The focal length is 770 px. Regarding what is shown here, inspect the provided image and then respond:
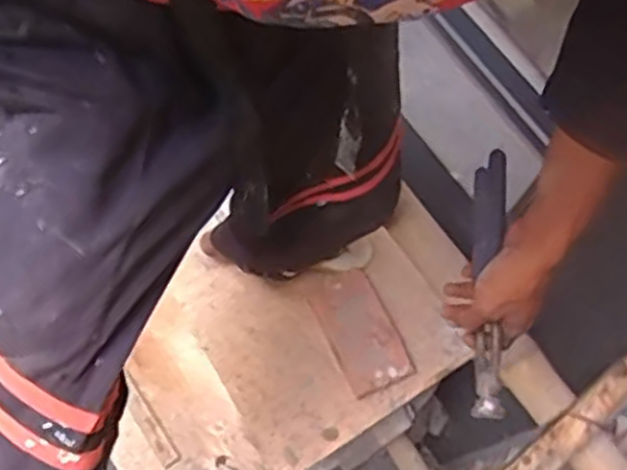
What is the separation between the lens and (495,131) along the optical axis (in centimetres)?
126.0

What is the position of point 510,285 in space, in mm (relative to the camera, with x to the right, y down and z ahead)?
(147, 38, 576)

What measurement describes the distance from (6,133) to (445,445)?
1.662 metres

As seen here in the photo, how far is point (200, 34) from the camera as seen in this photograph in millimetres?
508

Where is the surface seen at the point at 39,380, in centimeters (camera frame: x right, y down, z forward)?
(-16.8, 8.9, 47.1)

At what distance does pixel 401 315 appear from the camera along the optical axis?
4.000 ft

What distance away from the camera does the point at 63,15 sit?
1.453 ft

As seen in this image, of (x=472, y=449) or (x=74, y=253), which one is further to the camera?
(x=472, y=449)

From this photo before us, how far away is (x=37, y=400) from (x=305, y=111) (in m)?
0.299

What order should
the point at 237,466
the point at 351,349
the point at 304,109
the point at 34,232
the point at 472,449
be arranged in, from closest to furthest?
the point at 34,232 < the point at 304,109 < the point at 351,349 < the point at 472,449 < the point at 237,466

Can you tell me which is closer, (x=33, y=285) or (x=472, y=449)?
(x=33, y=285)

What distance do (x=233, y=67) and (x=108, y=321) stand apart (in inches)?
7.70

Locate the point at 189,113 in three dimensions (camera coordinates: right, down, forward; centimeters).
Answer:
(-8.6, -8.4, 53.0)

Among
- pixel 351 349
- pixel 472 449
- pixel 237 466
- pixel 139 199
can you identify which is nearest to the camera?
pixel 139 199

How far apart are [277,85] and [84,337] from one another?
22.9cm

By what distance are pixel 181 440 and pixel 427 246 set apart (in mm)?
1545

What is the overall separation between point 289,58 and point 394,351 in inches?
26.10

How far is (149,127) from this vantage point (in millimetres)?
507

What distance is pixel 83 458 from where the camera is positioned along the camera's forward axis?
19.45 inches

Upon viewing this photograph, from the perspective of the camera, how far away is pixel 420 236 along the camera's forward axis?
1.013m

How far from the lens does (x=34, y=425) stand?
0.472 m

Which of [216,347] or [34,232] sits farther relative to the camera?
[216,347]

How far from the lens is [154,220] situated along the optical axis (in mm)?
523
